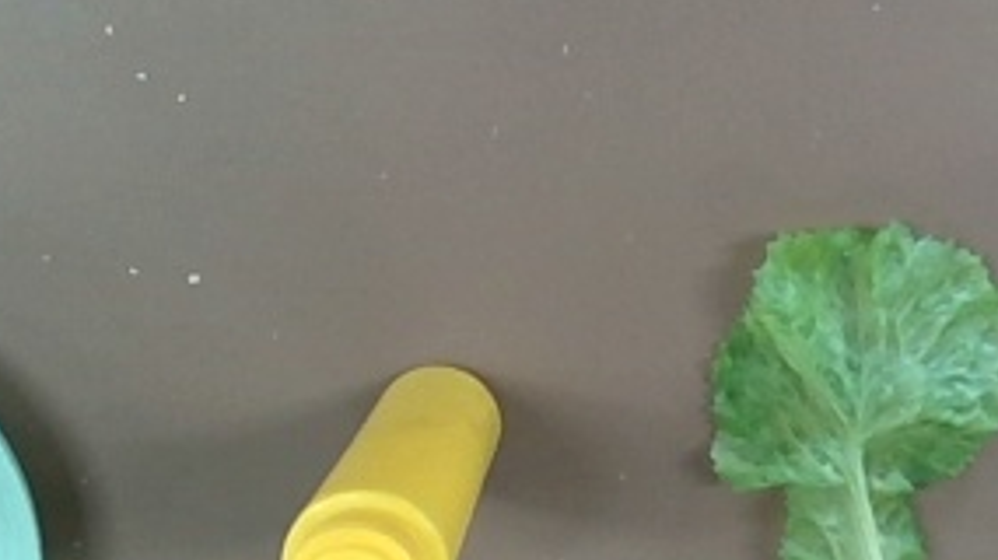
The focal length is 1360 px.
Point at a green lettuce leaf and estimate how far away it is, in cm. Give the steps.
Position in the image: (873, 358)
Opposite edges: (712, 390), (954, 472)
Apparent size = sqrt((954 - 712)^2 + (472 - 390)^2) = 256 px
Actual size: about 9.7 cm
Distance from the camera = focal length * actual size / apparent size = 1360 * 9.7 / 256 = 51.5 cm
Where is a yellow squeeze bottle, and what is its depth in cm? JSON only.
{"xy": [369, 558], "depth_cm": 36.8}
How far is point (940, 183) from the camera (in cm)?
50.6
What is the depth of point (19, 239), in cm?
50.4
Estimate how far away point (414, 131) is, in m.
0.499
